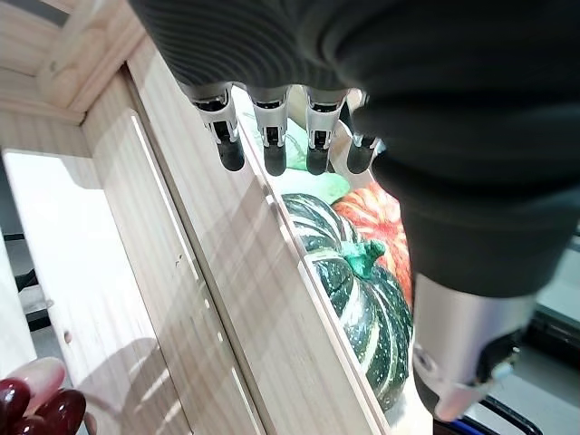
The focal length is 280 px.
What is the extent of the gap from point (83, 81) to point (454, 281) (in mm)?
302

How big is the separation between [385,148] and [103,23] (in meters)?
0.25

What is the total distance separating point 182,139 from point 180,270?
95 mm

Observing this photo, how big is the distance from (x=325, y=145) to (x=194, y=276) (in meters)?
0.13

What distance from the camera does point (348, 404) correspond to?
0.511ft

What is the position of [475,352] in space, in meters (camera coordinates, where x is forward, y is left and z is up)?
(0.069, -0.043, -0.028)

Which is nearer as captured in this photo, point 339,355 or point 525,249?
point 525,249

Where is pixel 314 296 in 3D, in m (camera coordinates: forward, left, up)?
(0.163, -0.011, -0.036)

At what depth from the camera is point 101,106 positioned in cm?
24.9

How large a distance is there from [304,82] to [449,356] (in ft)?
0.27

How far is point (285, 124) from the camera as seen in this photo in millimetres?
153

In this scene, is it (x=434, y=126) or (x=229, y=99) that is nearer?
(x=434, y=126)

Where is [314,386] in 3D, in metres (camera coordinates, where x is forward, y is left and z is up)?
(0.164, -0.011, -0.087)

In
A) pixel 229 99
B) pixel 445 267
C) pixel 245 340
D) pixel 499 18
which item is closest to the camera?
pixel 499 18

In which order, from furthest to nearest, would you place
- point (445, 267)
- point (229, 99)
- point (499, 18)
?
1. point (229, 99)
2. point (445, 267)
3. point (499, 18)

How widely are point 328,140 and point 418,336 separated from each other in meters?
0.11

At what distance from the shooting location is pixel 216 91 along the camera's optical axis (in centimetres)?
10.5

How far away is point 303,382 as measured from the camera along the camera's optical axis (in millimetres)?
167

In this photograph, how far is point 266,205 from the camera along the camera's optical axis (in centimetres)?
17.6

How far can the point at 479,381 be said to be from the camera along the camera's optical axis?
75 mm

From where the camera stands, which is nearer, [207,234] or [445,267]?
[445,267]

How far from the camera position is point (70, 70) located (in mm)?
221

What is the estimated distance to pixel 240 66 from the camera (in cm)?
7.3
